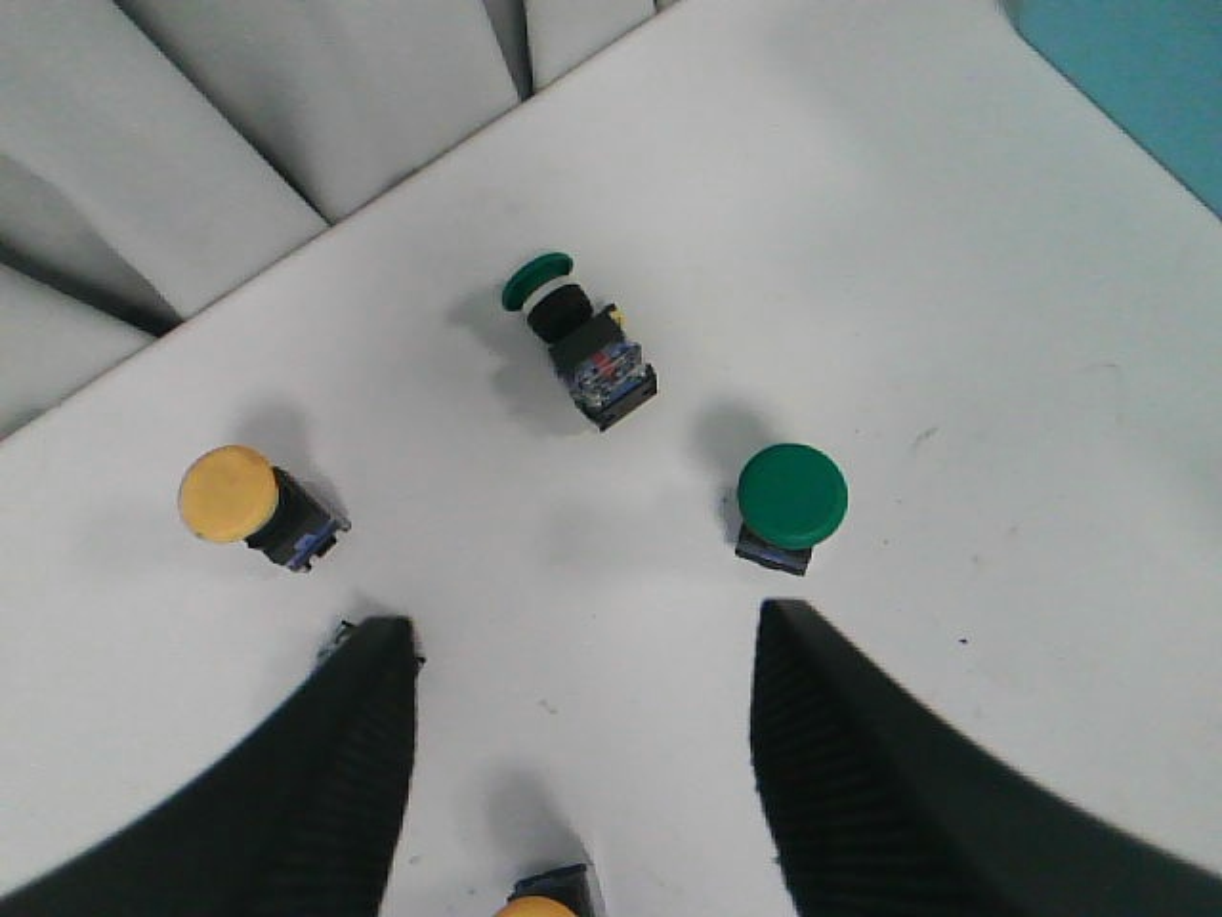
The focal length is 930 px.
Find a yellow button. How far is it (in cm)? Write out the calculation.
Location: (226, 495)
Edges: (180, 493), (277, 493)
Size in pixels = 277 - 180 = 97 px
Actual size ~ 3.7 cm
Distance = focal length * actual size / size in pixels = 930 * 3.7 / 97 = 35.5 cm
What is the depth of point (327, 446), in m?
0.441
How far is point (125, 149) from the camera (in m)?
0.348
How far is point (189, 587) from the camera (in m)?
0.429
